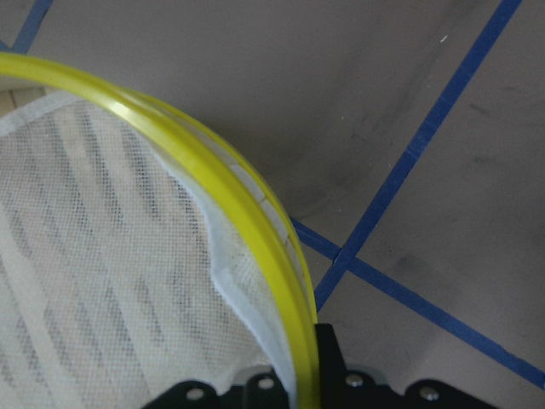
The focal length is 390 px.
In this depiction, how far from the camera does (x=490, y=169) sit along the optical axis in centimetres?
23.9

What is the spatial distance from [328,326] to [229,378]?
6.1 centimetres

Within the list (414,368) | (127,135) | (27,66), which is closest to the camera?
(27,66)

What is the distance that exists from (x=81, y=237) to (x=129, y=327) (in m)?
0.049

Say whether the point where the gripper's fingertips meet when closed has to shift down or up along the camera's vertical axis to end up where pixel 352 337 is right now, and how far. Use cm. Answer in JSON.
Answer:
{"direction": "down", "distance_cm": 2.8}

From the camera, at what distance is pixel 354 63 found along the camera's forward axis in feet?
0.776

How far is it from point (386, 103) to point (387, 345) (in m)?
0.153

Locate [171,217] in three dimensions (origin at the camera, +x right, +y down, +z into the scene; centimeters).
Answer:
(-4.9, 0.7, 18.2)

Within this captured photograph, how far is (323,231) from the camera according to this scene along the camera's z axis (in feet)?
0.815

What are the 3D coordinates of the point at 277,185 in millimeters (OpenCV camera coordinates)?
(0, -10, 247)

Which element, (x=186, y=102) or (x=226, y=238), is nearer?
(x=226, y=238)

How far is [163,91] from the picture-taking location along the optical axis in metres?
0.244

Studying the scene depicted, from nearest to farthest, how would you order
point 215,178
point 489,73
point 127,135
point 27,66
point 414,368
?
point 215,178, point 27,66, point 127,135, point 489,73, point 414,368

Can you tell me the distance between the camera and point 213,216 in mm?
167

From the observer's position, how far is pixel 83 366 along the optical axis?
18.9cm

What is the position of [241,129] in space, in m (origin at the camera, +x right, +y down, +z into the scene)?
(-0.022, -0.045, 0.245)

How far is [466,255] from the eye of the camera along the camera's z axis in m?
0.245

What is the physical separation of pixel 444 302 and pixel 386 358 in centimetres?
5.2

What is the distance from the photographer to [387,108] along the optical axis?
0.782 feet

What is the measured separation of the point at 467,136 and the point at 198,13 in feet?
0.587

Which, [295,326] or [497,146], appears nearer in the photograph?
[295,326]

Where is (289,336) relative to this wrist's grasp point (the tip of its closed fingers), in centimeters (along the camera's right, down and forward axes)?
(-0.7, -1.8, -3.7)

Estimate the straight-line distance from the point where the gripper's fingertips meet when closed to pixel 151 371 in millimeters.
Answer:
79

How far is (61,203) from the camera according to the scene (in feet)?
0.599

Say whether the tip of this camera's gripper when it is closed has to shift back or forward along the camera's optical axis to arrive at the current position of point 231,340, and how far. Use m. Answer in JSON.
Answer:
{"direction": "forward", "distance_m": 0.023}

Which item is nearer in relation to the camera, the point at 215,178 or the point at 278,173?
the point at 215,178

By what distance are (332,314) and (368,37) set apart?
17.3 centimetres
